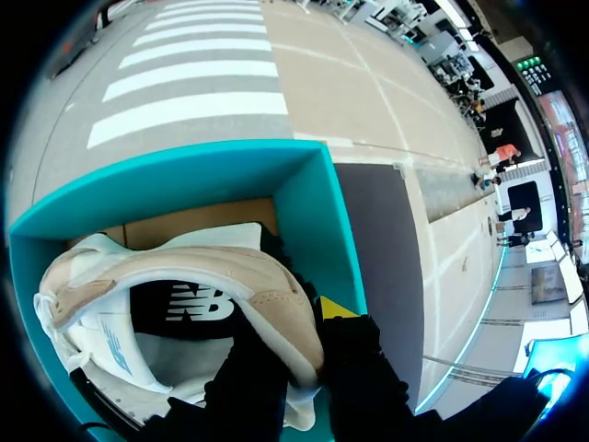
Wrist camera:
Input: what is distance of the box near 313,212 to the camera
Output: Roughly 16.6 centimeters.
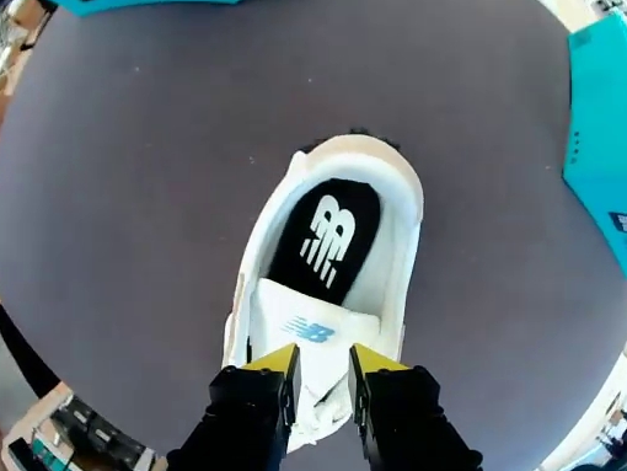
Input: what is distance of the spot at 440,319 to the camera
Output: Roughly 22.1 centimeters.
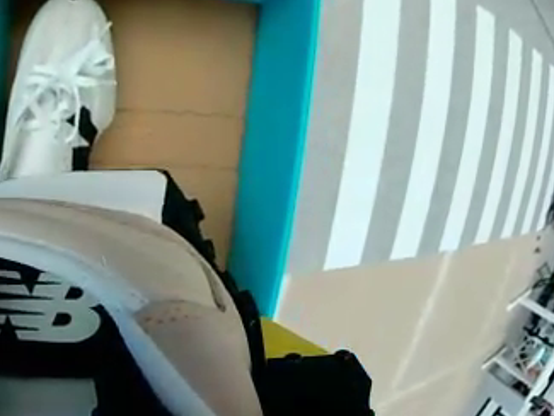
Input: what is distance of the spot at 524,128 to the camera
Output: Roughly 216.9 centimeters.
